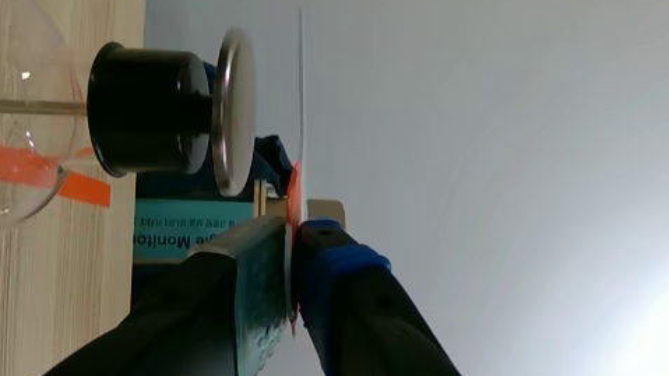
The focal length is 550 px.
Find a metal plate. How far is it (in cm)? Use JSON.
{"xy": [233, 106], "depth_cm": 15.1}
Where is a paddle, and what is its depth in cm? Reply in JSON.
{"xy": [302, 85], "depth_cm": 99.9}
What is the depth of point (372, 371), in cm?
8.1
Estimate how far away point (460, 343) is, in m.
1.52
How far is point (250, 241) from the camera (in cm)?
11.1
